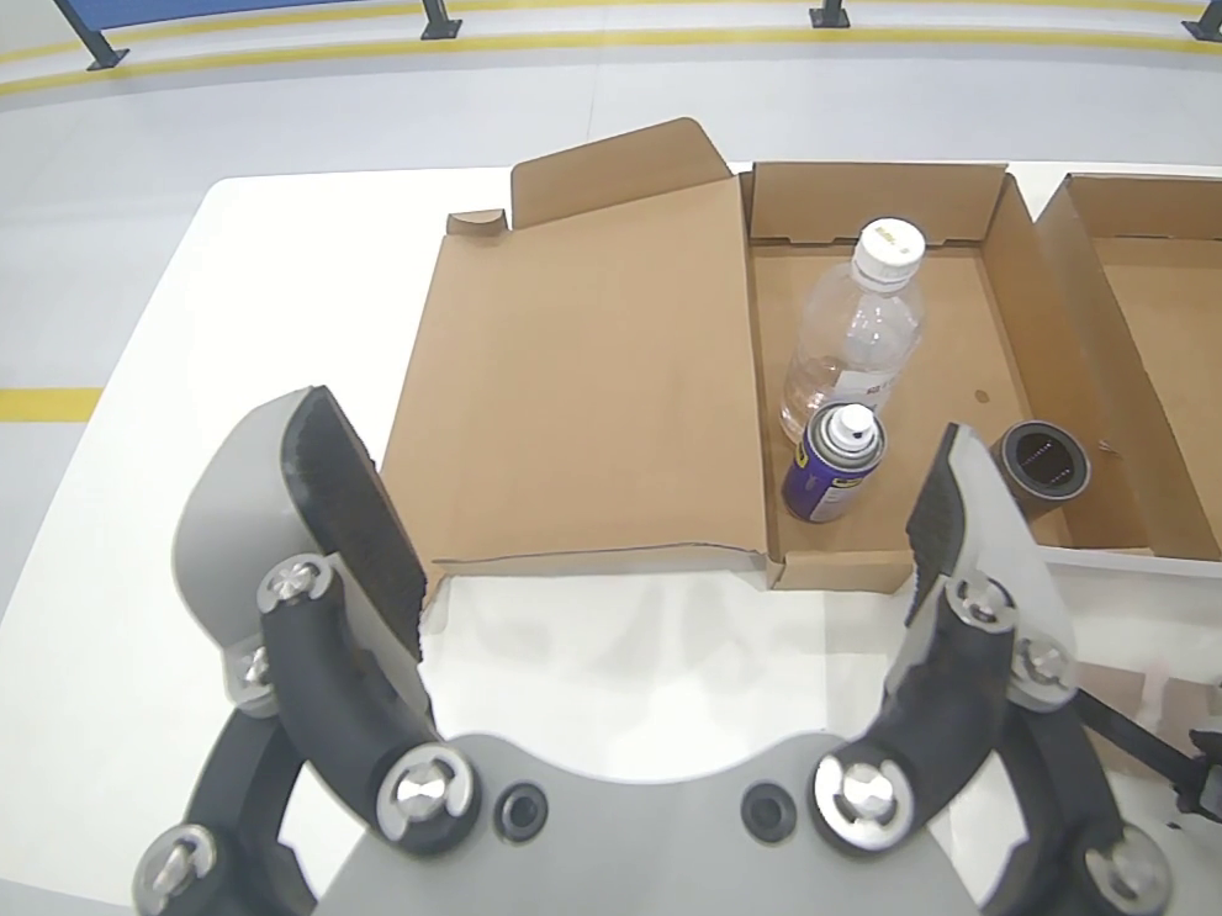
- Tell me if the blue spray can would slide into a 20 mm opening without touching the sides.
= no
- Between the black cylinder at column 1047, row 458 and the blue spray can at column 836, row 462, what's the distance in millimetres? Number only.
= 144
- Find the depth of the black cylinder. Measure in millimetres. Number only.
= 349
